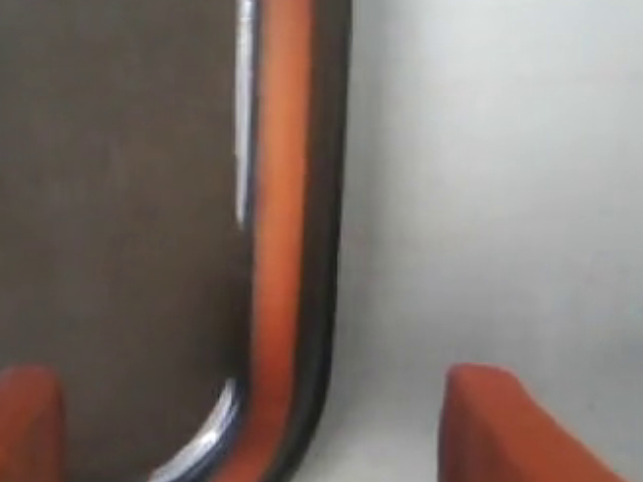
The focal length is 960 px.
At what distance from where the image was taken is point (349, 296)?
0.499 ft

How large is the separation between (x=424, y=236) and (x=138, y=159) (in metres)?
0.045

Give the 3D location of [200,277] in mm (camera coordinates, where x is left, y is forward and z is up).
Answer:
(18, 148, -6)

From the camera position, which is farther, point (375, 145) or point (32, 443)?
point (375, 145)

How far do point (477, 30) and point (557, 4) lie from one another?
0.039ft

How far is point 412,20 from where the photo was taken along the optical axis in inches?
5.48

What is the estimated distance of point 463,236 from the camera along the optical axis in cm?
15.0

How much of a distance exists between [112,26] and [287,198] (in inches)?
1.40

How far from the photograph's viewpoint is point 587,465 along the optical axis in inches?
3.78

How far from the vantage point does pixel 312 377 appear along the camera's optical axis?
14.4cm

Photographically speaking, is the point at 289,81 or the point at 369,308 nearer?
the point at 289,81

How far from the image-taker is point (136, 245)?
146mm

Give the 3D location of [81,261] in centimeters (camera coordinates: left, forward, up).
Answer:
(3.7, 14.7, -0.3)

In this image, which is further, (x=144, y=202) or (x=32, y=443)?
(x=144, y=202)

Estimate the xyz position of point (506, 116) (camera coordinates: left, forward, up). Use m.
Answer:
(-0.027, 0.144, 0.018)

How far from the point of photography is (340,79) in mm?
133

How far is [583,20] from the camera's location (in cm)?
14.0

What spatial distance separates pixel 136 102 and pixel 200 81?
10mm

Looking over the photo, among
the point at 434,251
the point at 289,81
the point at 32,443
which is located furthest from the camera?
the point at 434,251

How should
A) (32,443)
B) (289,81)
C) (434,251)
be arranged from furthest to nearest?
(434,251) > (289,81) > (32,443)

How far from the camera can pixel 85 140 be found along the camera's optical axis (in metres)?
0.141

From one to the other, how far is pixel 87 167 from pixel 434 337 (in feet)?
0.197

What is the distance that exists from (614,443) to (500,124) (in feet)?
0.184
